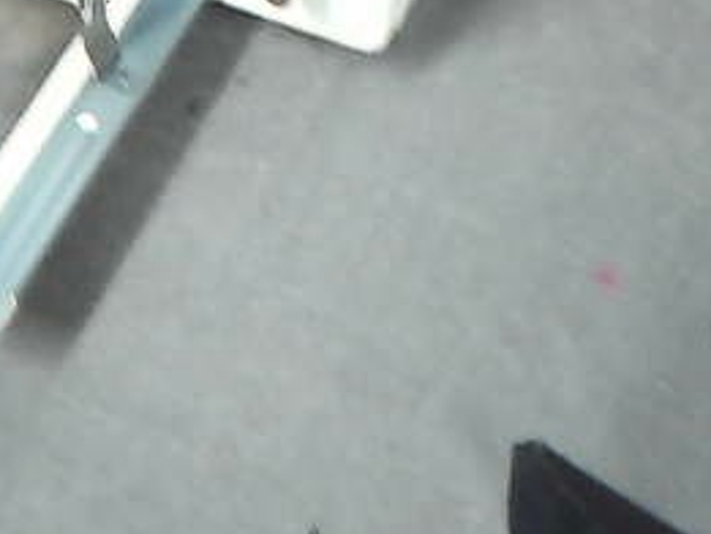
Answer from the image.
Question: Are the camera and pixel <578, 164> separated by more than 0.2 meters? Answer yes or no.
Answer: yes

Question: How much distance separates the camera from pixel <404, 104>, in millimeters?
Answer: 461 millimeters

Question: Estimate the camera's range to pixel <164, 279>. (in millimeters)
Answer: 427 millimeters

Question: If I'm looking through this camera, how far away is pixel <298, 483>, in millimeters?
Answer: 397 millimeters

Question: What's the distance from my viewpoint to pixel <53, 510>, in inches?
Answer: 15.3 inches

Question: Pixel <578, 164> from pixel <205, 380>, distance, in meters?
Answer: 0.154 meters

